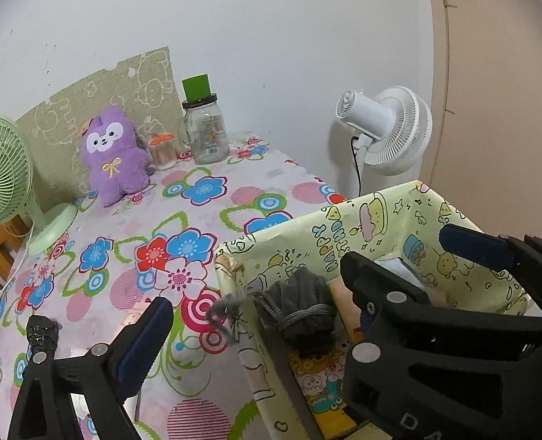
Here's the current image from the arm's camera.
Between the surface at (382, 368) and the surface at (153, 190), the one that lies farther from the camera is the surface at (153, 190).
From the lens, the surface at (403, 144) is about 54 cm away.
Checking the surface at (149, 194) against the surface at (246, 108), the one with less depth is the surface at (149, 194).
